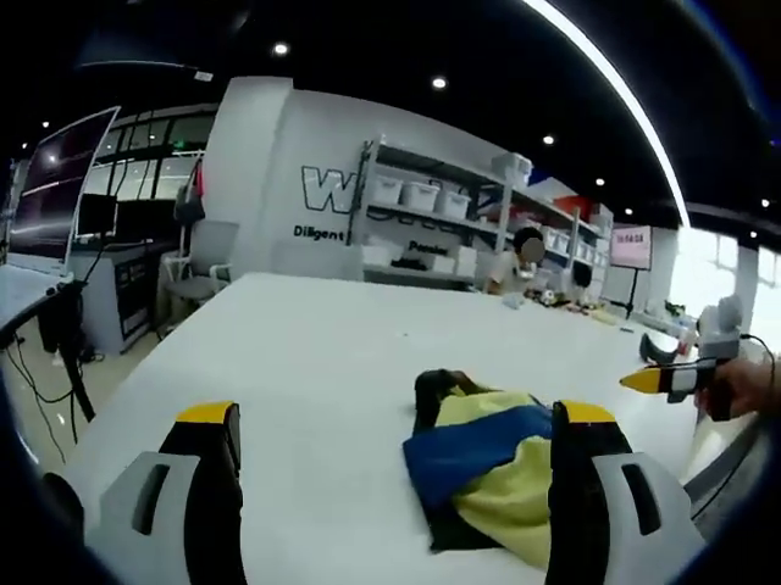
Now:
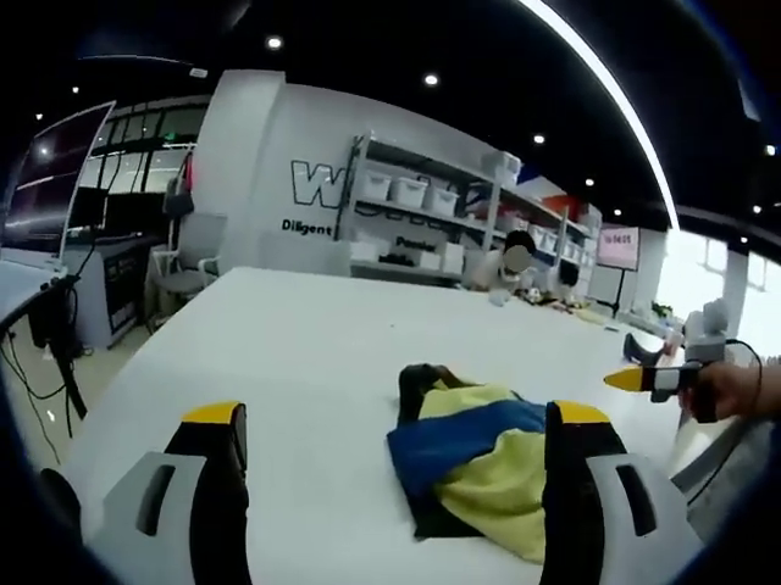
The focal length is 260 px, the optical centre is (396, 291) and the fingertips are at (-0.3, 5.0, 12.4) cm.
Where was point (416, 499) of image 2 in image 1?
[433, 510]
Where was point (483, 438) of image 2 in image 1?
[504, 446]
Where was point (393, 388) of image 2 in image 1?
[409, 395]
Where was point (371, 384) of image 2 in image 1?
[385, 391]
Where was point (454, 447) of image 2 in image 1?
[473, 456]
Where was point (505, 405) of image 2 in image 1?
[524, 411]
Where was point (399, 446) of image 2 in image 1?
[415, 455]
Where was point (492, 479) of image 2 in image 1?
[512, 489]
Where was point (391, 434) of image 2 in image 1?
[406, 442]
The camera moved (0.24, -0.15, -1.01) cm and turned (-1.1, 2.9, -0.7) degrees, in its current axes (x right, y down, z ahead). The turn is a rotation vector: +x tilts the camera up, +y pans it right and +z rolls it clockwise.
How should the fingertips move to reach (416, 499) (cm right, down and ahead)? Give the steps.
Same point in image 1: (433, 510)
Lens distortion: too large to triangulate
Depth by eye: about 16.6 cm
Right of the camera: about 1.7 cm
Down from the camera: about 17.5 cm
Offset = (right, down, depth) - fingertips = (1.7, 17.5, 16.6) - (-0.3, 5.0, 12.4) = (2.0, 12.5, 4.2) cm
If I closed now, would that point be between the fingertips? no
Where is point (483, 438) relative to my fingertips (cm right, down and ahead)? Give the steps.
Same point in image 1: (504, 446)
Lens distortion: too large to triangulate
Depth by eye: about 22.3 cm
Right of the camera: about 8.9 cm
Down from the camera: about 14.9 cm
Offset = (right, down, depth) - fingertips = (8.9, 14.9, 22.3) - (-0.3, 5.0, 12.4) = (9.2, 9.9, 9.9) cm
If I closed now, would that point be between the fingertips? no
